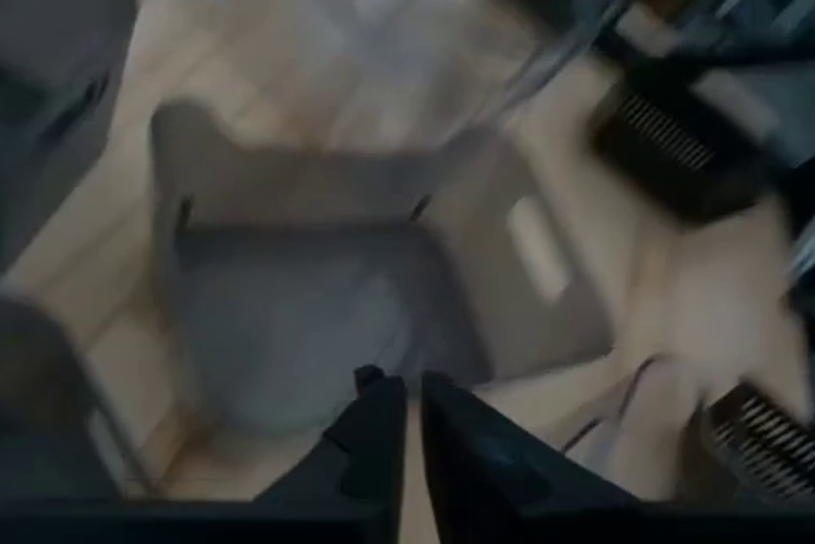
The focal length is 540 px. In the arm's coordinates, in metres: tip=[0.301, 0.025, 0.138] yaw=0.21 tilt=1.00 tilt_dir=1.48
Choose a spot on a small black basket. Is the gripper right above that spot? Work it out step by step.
Small black basket: pixel (752, 453)
Where the gripper would land: (243, 531)
Error right in the picture ≈ 0.318 m
Error up in the picture ≈ 0.067 m
Picture right, in the arm's axes = (cos(yaw), sin(yaw)) = (cos(0.21), sin(0.21)) = (0.978, 0.208)
Picture up, in the arm's axes = (-sin(yaw), cos(yaw)) = (-0.208, 0.978)
Move = error right × picture right + error up × picture up = 0.318 × (0.978, 0.208) + 0.067 × (-0.208, 0.978) = (0.297, 0.132) m
Goal = tip + move = (0.301, 0.025) + (0.297, 0.132) = (0.598, 0.157) m
Distance to move = √(0.297² + 0.132²) = 0.325 m
Lined up (within 0.02 m)? 0.325 ≥ 0.02, so no
